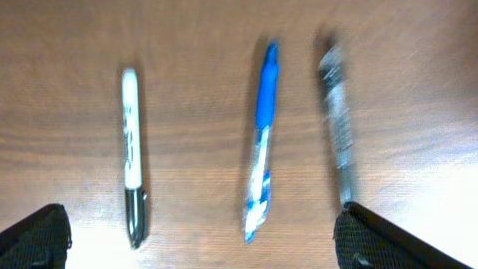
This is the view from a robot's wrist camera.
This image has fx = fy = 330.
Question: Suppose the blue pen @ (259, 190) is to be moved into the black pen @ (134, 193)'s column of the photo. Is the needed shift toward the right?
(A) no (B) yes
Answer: (A) no

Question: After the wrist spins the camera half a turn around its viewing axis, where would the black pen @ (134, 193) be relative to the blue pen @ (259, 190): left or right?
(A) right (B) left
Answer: (A) right

